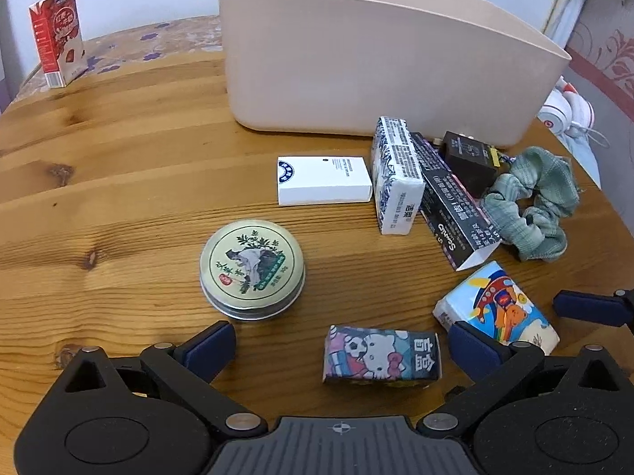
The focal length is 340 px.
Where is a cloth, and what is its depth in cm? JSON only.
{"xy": [541, 172], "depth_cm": 21.3}
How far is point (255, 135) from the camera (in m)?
0.25
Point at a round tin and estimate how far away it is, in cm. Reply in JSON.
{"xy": [252, 265], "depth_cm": 15.9}
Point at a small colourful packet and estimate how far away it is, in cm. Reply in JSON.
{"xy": [359, 354], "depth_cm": 13.7}
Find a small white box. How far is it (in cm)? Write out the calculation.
Pixel: (306, 180)
Edge pixels: (278, 181), (369, 178)
Apparent size = sqrt((369 - 278)^2 + (181 - 178)^2) = 91 px
True size ≈ 5.9 cm
Depth = focal length * true size / apparent size = 340 * 5.9 / 91 = 22.0 cm
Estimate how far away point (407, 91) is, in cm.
22.1
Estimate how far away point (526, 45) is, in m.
0.18
